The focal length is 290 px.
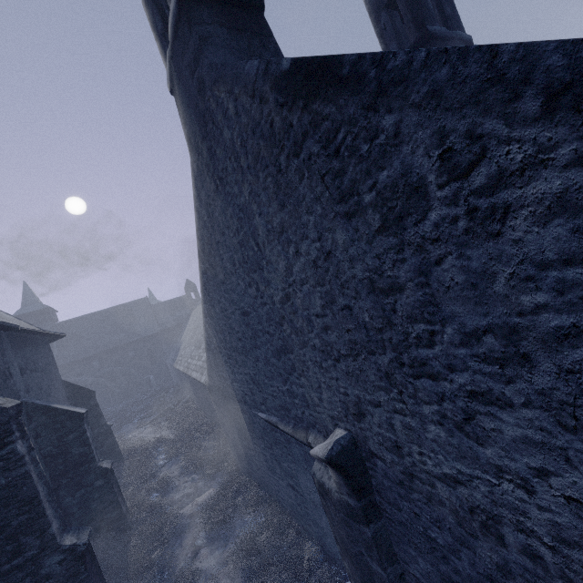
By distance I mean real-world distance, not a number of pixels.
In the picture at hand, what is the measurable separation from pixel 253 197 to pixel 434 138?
2.62m

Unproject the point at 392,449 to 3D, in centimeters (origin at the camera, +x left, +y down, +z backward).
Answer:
(-97, 152, -281)

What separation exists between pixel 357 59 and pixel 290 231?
164 centimetres

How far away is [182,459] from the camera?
1205 cm

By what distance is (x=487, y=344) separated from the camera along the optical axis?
5.38 feet

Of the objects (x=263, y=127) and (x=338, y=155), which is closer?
(x=338, y=155)

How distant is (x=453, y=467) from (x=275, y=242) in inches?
110

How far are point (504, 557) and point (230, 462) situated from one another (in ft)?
33.0

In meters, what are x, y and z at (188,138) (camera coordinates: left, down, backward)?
(1.89, -2.81, -5.33)

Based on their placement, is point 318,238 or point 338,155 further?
point 318,238

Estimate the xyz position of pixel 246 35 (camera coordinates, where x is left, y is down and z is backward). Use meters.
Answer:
(0.68, -3.85, -4.39)

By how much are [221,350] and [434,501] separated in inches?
231

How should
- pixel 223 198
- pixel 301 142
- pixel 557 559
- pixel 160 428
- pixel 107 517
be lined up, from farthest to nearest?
pixel 160 428, pixel 107 517, pixel 223 198, pixel 301 142, pixel 557 559

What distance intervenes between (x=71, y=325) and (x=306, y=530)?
1899 inches

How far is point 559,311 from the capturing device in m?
1.30

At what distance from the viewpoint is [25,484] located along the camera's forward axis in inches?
199

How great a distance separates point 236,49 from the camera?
421 centimetres

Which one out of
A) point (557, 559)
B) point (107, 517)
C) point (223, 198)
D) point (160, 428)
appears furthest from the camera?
point (160, 428)

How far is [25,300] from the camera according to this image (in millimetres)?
40531

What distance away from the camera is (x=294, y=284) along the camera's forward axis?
3541 mm

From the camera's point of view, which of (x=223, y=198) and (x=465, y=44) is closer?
(x=223, y=198)

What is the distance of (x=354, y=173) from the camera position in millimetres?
2123

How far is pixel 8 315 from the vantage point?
13.2 metres
